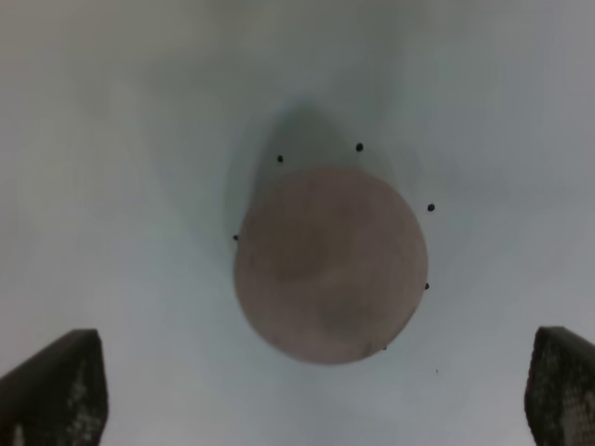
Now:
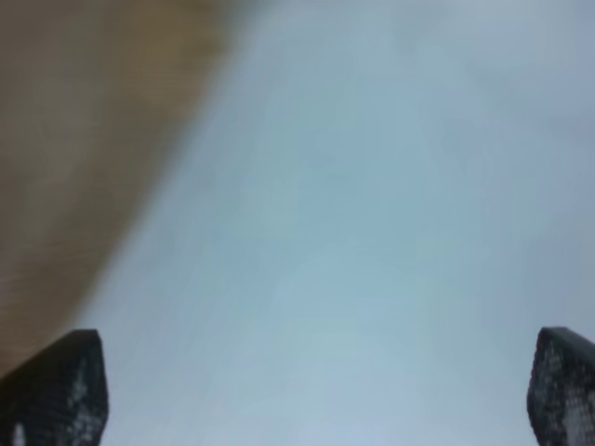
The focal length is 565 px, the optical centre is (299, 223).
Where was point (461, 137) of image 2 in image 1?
out of view
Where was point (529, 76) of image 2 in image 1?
out of view
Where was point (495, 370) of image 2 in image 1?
[138, 151]
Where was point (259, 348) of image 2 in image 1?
out of view
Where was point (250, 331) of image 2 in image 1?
out of view
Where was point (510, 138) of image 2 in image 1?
out of view
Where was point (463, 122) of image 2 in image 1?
out of view
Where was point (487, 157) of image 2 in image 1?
out of view
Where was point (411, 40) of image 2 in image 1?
out of view
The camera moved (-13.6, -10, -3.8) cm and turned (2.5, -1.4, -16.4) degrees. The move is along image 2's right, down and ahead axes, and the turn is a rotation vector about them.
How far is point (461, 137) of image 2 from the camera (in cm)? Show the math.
In image 1: out of view, so can't triangulate
Depth ≈ 24.8 cm
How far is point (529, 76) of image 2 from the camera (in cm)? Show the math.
In image 1: out of view, so can't triangulate
Depth ≈ 24.3 cm
